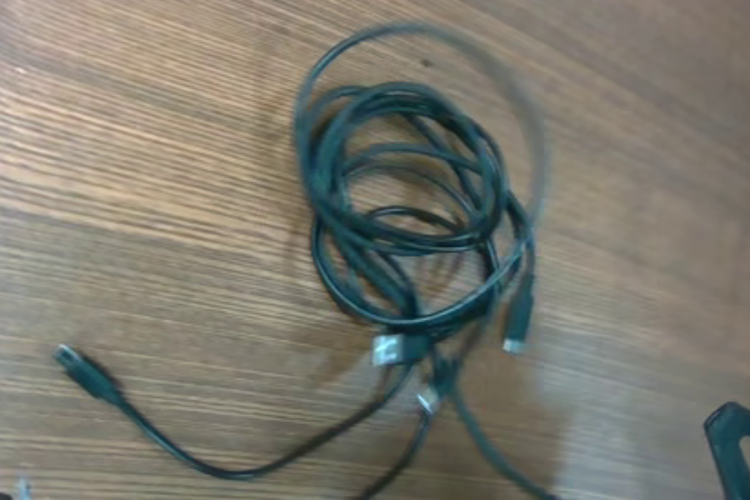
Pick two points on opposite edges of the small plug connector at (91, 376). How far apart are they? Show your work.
True size ≈ 2.8 cm
Opposite edges: (58, 348), (116, 398)
Apparent size = √((116 − 58)² + (398 − 348)²) = 77 px
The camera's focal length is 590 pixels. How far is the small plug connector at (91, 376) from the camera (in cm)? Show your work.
Depth = focal length × true size ÷ apparent size = 590 × 2.8 ÷ 77 = 21.5 cm
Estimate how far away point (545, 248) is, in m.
0.317
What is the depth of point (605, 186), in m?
0.338
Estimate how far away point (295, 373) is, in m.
0.253
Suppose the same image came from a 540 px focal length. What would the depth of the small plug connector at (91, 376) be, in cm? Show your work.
Depth = focal length × true size ÷ apparent size = 540 × 2.8 ÷ 77 = 19.6 cm
